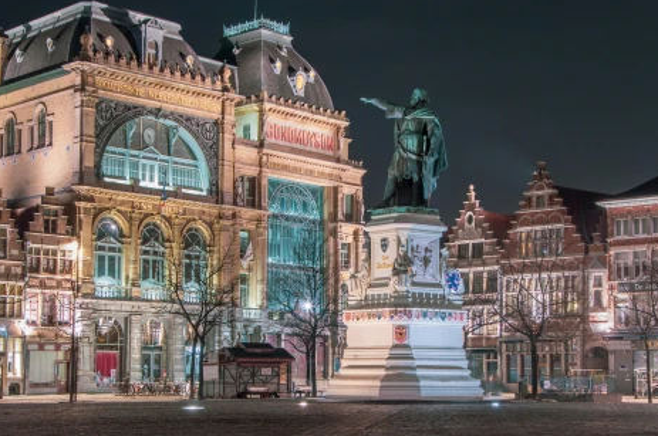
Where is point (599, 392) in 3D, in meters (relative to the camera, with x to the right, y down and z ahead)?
(12.80, 8.29, 64.18)

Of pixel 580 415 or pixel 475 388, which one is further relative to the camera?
pixel 475 388

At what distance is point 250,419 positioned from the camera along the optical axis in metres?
32.2

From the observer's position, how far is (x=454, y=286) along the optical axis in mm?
62738

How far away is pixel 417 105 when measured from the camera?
1758 inches

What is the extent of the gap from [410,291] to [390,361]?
2.26 meters

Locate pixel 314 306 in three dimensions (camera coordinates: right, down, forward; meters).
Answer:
(-0.76, 4.75, 73.56)

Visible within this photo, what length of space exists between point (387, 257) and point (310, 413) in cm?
1021

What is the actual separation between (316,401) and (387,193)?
7.11m

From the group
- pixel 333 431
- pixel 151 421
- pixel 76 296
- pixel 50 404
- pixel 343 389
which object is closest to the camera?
pixel 333 431

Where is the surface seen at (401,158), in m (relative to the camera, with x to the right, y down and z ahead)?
(2.36, -1.94, 44.33)

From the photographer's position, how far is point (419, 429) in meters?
26.6

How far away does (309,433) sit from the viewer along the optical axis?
25695 mm

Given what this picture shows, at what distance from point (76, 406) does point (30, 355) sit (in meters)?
32.7

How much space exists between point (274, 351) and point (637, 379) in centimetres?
2155

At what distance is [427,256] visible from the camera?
43652 millimetres

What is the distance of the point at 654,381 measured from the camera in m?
71.7

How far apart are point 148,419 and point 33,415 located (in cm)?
539

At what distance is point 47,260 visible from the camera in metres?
80.4

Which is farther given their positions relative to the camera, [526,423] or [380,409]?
[380,409]

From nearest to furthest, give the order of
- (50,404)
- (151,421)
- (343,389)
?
1. (151,421)
2. (343,389)
3. (50,404)

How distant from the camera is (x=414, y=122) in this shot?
44572mm

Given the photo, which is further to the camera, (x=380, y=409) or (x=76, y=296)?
(x=76, y=296)
